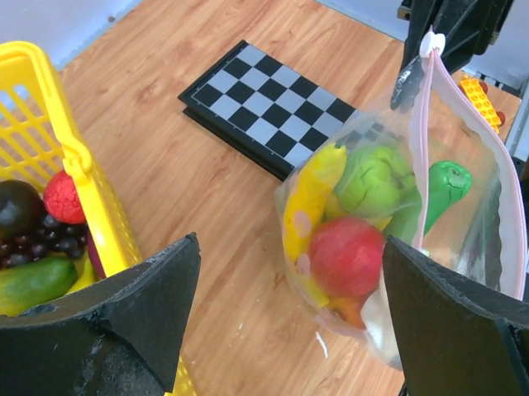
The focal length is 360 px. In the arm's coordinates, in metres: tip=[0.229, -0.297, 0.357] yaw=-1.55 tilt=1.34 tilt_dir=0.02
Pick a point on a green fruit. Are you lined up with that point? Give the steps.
Green fruit: pixel (374, 187)
Where the gripper would land, going straight down: (284, 330)
Error right in the image ≈ 0.066 m
Error up in the image ≈ 0.082 m
Image right, in the arm's axes = (cos(yaw), sin(yaw)) = (cos(-1.55), sin(-1.55)) = (0.021, -1.000)
Image up, in the arm's axes = (-sin(yaw), cos(yaw)) = (1.000, 0.021)
Move = error right × image right + error up × image up = 0.066 × (0.021, -1.000) + 0.082 × (1.000, 0.021) = (0.083, -0.064) m
New position = tip + move = (0.229, -0.297) + (0.083, -0.064) = (0.312, -0.361) m
Distance to move = √(0.083² + (-0.064)²) = 0.105 m
Lined up (within 0.02 m)? 0.105 ≥ 0.02, so no
